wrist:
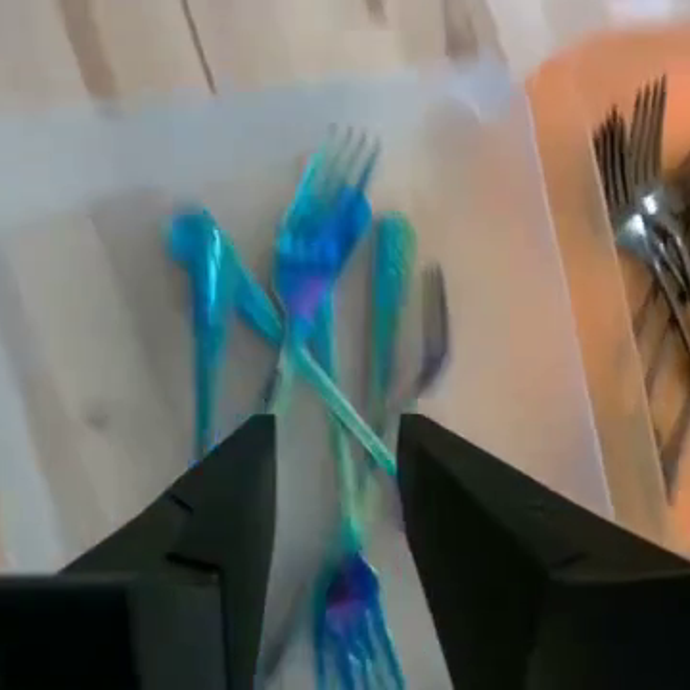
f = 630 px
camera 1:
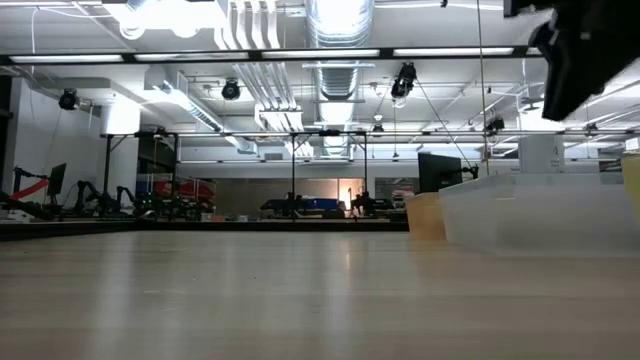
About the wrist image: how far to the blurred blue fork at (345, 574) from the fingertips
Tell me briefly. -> roughly 5.9 inches
